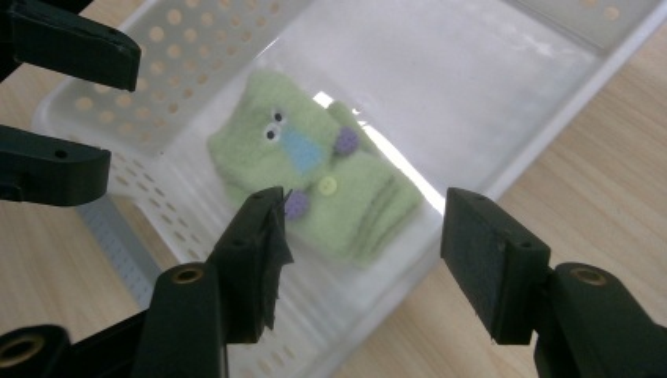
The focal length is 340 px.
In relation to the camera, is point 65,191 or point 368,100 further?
point 368,100

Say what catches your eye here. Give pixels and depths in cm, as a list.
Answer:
- light wood table (614, 158): 19.6 cm
- folded green fleece sock (315, 177): 19.0 cm
- white perforated basket (180, 48): 22.2 cm

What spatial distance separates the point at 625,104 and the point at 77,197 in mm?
279

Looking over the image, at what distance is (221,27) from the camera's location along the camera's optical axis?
23.3 centimetres

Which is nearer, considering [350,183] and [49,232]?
[350,183]

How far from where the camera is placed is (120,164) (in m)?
0.218

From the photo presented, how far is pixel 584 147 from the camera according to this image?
7.93 inches

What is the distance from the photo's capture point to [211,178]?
0.247 m

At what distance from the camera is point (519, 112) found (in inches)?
8.39

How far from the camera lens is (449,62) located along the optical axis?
0.763ft

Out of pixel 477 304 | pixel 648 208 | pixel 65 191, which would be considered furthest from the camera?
pixel 648 208

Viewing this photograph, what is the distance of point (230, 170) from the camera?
19.9cm

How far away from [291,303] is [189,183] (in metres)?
0.115

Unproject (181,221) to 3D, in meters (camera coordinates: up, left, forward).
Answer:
(-0.021, 0.102, 0.231)

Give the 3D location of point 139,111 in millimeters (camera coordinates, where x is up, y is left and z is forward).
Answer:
(53, 130, 230)

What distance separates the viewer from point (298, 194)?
187 mm

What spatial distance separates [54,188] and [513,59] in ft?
0.825

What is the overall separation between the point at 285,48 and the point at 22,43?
169 mm
